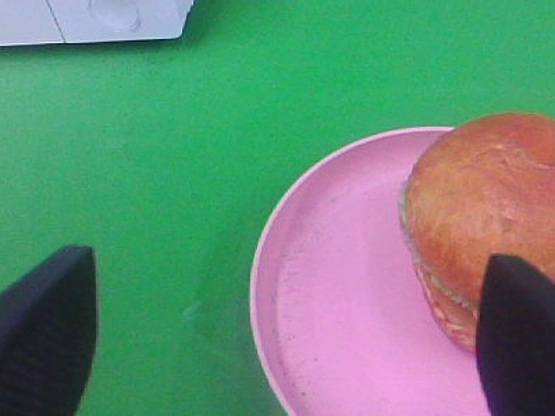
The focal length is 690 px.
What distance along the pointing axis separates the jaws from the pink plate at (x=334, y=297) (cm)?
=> 21.1
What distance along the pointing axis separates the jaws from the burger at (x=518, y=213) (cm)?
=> 14.9
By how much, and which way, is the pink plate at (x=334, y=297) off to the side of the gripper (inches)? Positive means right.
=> 1.1
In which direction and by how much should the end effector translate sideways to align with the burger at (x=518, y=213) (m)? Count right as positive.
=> 0.095
